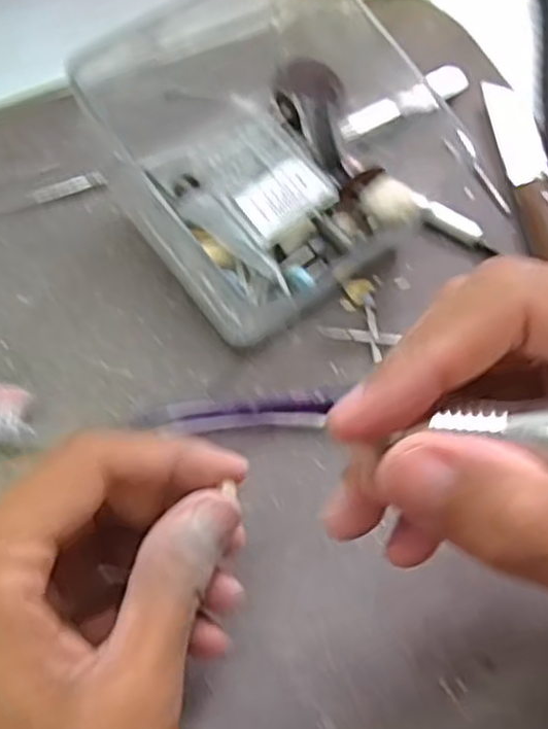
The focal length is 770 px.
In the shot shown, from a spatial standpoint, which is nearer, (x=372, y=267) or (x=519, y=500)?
(x=519, y=500)

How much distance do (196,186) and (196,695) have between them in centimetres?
17.1

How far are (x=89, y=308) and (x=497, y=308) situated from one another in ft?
0.590

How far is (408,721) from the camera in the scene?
0.220m

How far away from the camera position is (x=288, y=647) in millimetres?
230

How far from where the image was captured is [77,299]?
0.958 feet

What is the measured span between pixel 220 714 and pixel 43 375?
5.12 inches

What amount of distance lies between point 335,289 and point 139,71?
0.324 ft

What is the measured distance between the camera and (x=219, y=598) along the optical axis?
0.698ft

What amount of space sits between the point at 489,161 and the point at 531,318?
0.187 metres

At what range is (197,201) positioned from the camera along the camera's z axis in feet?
0.916

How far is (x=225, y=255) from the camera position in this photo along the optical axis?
0.922 ft

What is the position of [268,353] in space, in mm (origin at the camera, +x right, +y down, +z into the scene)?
(-2, -3, 280)

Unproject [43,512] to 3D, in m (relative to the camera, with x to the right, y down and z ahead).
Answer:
(-0.053, 0.035, 0.178)

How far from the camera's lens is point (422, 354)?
0.151m

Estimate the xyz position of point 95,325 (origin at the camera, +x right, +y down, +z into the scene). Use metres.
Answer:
(-0.065, -0.014, 0.286)

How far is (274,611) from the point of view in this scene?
0.235m

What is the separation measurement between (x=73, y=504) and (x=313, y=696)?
0.319 feet

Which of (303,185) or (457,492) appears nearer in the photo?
(457,492)

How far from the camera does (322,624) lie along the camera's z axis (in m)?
0.234

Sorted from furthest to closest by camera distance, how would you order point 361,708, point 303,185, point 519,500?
1. point 303,185
2. point 361,708
3. point 519,500

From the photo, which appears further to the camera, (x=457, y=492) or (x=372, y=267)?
(x=372, y=267)

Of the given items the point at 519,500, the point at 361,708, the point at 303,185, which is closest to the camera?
the point at 519,500
